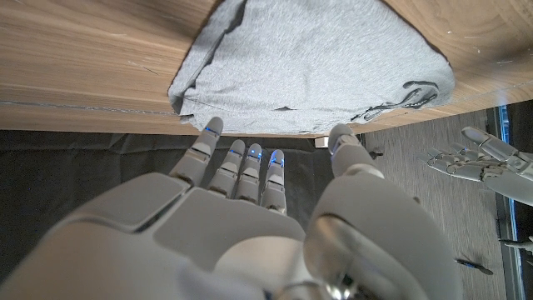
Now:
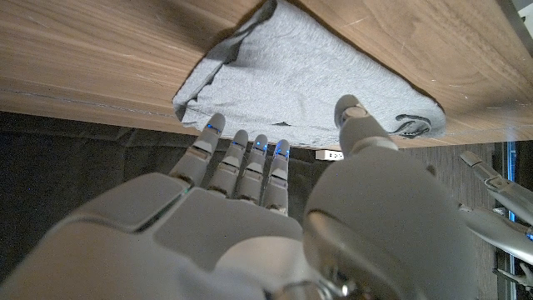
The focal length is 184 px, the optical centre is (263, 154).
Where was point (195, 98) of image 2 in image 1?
[193, 86]
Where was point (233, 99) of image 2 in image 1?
[234, 82]
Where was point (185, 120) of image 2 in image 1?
[183, 112]
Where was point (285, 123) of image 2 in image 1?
[286, 108]
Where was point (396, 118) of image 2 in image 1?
[404, 86]
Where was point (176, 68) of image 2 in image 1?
[172, 48]
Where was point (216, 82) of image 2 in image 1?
[216, 60]
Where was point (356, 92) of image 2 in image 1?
[368, 55]
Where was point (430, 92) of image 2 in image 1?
[443, 48]
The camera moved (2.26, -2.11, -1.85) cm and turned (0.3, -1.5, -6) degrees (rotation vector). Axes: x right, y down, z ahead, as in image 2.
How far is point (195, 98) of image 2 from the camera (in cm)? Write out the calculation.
In image 1: (193, 86)
Lens distortion: small
Without the rotation = (193, 86) rotated by (-0.3, 1.5, 6) degrees = (206, 81)
Disparity in y = 81 − 98 = -17 px
Pixels from centre = 81 − 154 = -73 px
Depth = (focal length × move down − pixels from centre × move ahead) ÷ disparity = (184 × (-2.11) − (-73) × (-1.85)) ÷ (-17) = (-388.24 − 135.05) ÷ (-17) = -523.29 ÷ (-17) = 30.8 cm
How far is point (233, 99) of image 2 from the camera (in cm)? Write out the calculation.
In image 1: (234, 82)
Lens distortion: small, but non-square pixels can throw off triangulation
Depth by eye ≈ 30.5 cm
